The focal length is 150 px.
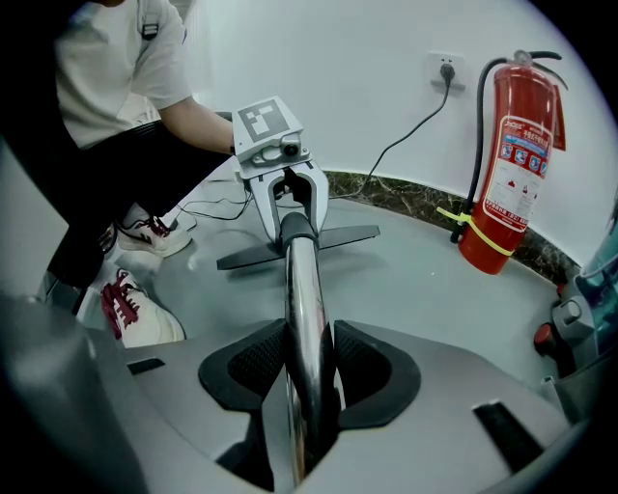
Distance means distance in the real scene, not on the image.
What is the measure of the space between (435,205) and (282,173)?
1.391 feet

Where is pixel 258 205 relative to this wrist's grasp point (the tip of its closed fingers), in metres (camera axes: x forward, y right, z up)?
(0.080, -0.064, 0.112)

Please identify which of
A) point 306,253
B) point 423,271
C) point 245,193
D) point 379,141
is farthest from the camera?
point 245,193

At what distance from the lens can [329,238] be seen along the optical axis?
0.710 feet

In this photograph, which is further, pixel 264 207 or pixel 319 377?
pixel 264 207

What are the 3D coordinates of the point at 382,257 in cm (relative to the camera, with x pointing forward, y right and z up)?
(28.4, 15.1, -1.8)

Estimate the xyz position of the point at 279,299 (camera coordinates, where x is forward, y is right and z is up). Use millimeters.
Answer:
(231, -51, -85)

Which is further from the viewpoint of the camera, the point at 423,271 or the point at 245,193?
the point at 245,193

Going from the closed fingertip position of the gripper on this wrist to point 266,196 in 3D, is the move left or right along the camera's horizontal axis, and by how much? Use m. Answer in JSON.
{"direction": "left", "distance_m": 0.052}

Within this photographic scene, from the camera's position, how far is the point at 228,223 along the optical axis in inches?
18.28

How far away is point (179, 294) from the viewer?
0.801 ft

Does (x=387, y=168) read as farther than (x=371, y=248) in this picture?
Yes

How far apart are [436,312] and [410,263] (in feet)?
0.360

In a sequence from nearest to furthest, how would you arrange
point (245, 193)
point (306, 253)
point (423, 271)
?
point (306, 253) → point (423, 271) → point (245, 193)

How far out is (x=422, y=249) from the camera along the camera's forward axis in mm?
289

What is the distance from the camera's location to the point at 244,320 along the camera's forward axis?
8.04 inches

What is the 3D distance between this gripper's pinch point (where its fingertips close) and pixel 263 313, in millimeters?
136

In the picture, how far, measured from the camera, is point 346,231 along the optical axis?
0.224 meters

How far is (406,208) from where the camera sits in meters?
0.399

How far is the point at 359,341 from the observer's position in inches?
2.80

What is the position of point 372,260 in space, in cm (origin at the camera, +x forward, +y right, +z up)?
(27.9, 12.4, -2.5)

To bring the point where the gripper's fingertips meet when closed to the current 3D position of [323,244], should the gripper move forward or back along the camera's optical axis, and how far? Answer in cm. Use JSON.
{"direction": "forward", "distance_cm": 10.6}

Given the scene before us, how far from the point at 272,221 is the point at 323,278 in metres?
0.135

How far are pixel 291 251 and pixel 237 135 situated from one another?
16.2 centimetres

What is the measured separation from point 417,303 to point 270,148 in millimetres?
323

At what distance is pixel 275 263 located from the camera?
294 mm

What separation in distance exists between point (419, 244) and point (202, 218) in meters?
0.774
